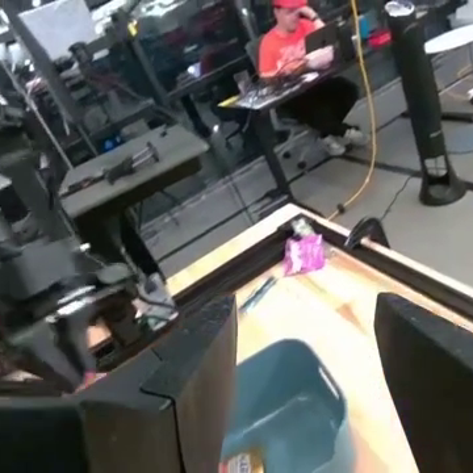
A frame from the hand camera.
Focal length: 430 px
Q1. Give me the width of the purple packet @ 304,250, please. Use centimetres. Leave out the unit.
A1. 7

Q2. Q: distance between the orange shirt @ 280,47 and the purple packet @ 304,250 in centimetres? Leave out the unit.
A2. 262

Q3. Do you think the orange shirt @ 280,47 or the purple packet @ 304,250 is closer to the camera?
A3. purple packet

